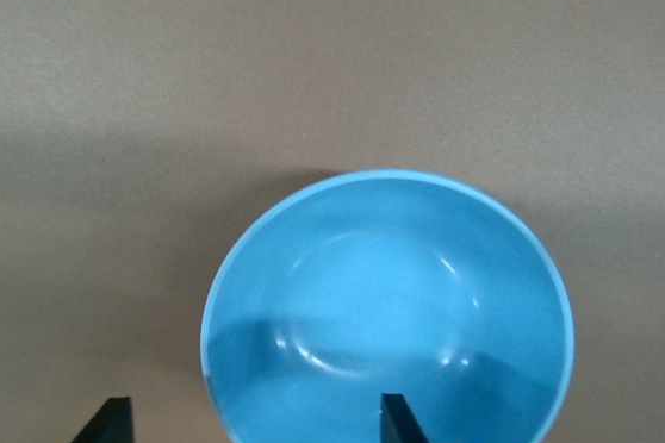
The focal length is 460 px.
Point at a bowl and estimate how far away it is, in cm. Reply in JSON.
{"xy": [403, 312], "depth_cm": 21.1}
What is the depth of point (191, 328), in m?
0.23
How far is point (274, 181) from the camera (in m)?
0.22
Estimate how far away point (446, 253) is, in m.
0.20
